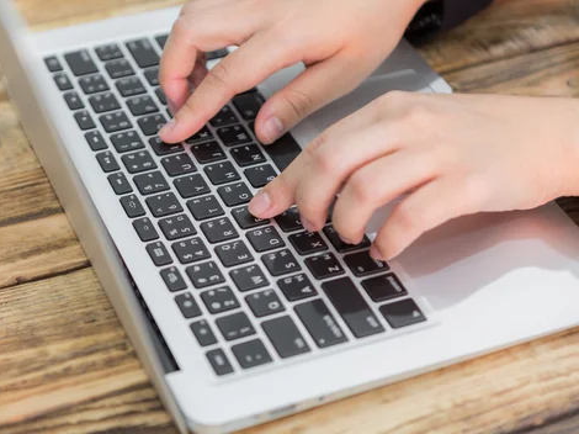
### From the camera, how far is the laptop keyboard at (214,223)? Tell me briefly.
The laptop keyboard at (214,223) appears at a camera distance of 79.9 cm.

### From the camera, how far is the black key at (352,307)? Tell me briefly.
The black key at (352,307) appears at a camera distance of 74.9 cm.

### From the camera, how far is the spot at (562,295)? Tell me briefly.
The spot at (562,295) appears at a camera distance of 76.8 cm.

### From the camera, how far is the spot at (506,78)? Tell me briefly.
The spot at (506,78) appears at a camera distance of 95.4 cm.

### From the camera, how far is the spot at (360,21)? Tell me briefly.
The spot at (360,21) appears at a camera distance of 89.9 cm.

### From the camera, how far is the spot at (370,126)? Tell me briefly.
The spot at (370,126) appears at a camera distance of 78.2 cm.

